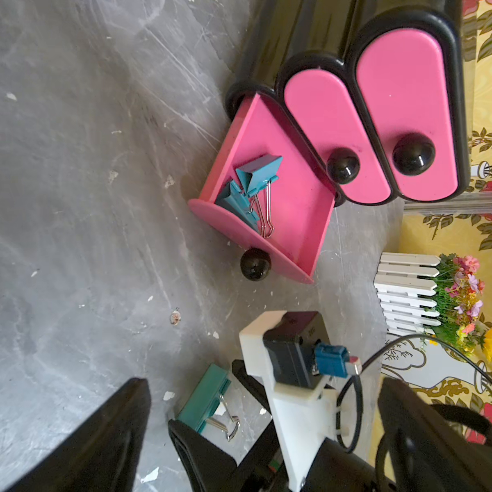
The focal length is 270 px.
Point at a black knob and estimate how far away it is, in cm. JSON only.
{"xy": [415, 151], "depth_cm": 21.1}
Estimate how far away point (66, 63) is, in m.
0.166
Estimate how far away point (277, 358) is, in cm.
15.2
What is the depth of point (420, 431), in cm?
7.0
